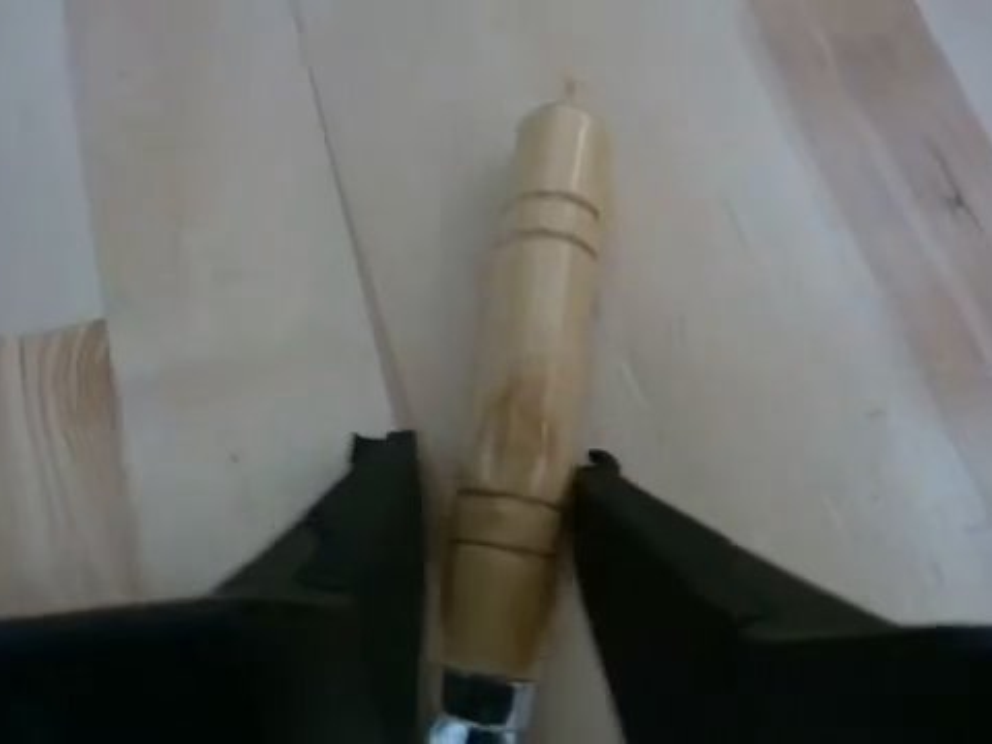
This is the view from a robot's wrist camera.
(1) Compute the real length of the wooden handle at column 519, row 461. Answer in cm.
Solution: 7.7
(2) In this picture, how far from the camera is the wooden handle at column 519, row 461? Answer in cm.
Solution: 8.5
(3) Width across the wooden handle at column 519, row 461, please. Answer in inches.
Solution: 0.5
